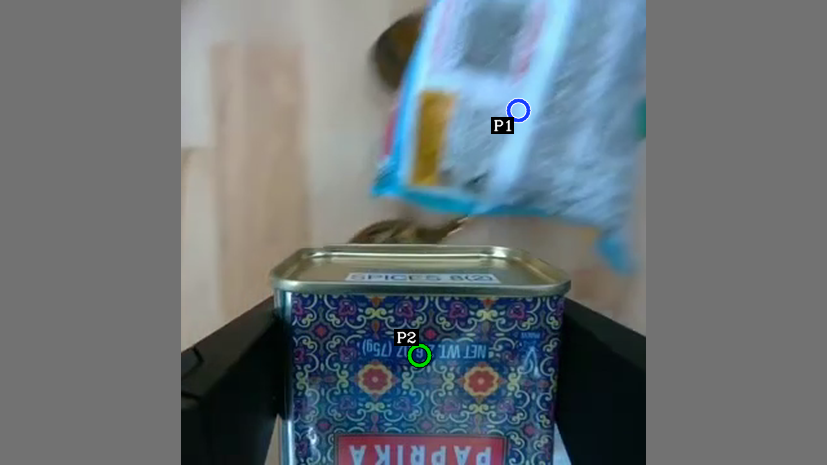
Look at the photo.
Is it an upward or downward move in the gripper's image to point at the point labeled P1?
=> up
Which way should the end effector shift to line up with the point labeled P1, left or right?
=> right
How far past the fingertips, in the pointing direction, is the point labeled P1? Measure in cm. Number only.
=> 7.0
